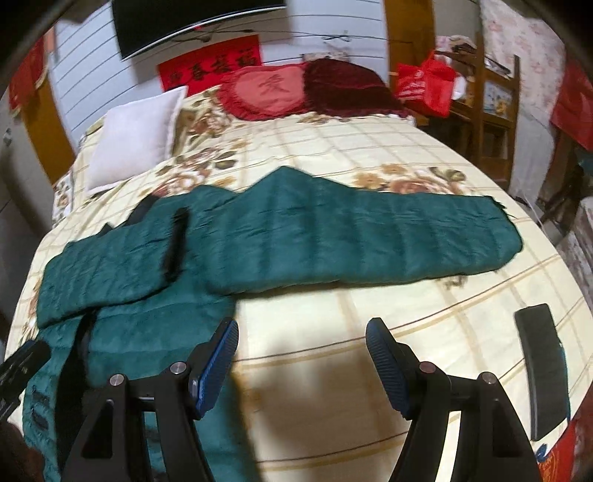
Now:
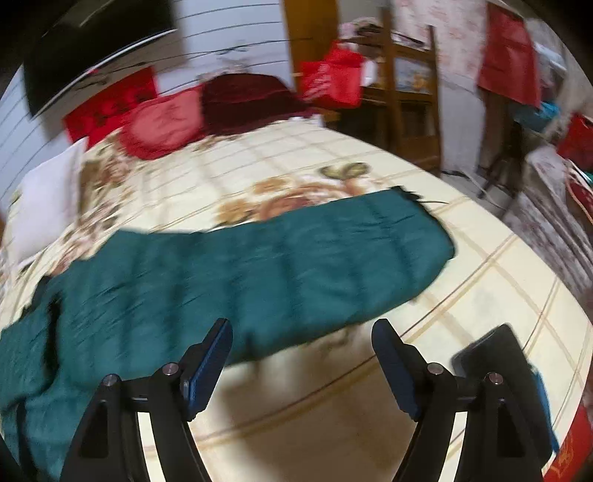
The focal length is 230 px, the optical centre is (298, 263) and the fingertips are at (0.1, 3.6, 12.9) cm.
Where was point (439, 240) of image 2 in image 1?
[515, 237]
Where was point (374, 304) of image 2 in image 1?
[477, 263]
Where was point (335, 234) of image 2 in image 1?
[454, 216]
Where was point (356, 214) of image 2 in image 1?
[466, 207]
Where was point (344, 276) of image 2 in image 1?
[461, 242]
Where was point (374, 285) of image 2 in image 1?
[478, 253]
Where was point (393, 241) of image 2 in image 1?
[488, 230]
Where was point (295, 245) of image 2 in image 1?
[430, 215]
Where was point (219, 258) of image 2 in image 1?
[377, 210]
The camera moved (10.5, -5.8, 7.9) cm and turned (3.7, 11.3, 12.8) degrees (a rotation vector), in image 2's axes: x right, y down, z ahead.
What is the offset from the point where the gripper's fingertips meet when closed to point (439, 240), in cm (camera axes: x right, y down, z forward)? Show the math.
In image 1: (515, 237)
Lens distortion: too large to triangulate
Depth by eye ~ 18.3 cm
Right of the camera ~ 13.1 cm
Down from the camera ~ -2.2 cm
From the fingertips = (right, down, depth) - fingertips = (13.1, -2.2, 18.3) - (0.1, 3.6, 12.9) = (13.0, -5.8, 5.4) cm
If I closed now, would that point be between the fingertips? no
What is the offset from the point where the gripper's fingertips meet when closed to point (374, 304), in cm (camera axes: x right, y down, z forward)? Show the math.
In image 1: (477, 263)
Lens distortion: too large to triangulate
Depth by eye ~ 17.0 cm
Right of the camera ~ 5.9 cm
Down from the camera ~ 3.2 cm
From the fingertips = (right, down, depth) - fingertips = (5.9, 3.2, 17.0) - (0.1, 3.6, 12.9) = (5.8, -0.4, 4.1) cm
If I closed now, would that point be between the fingertips? no
